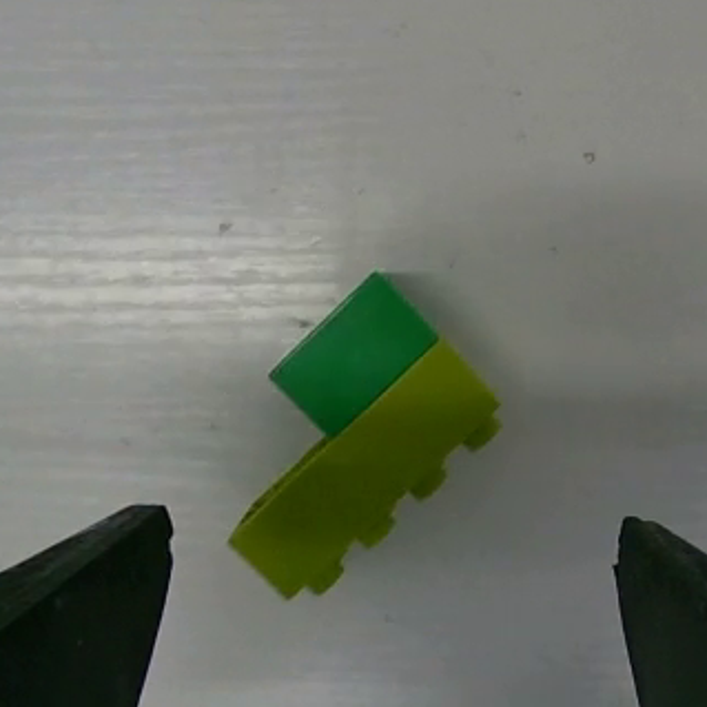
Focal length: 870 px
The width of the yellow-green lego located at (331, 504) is 19 millimetres.
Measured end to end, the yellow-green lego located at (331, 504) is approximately 63 millimetres.
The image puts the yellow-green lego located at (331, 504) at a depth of 186 millimetres.
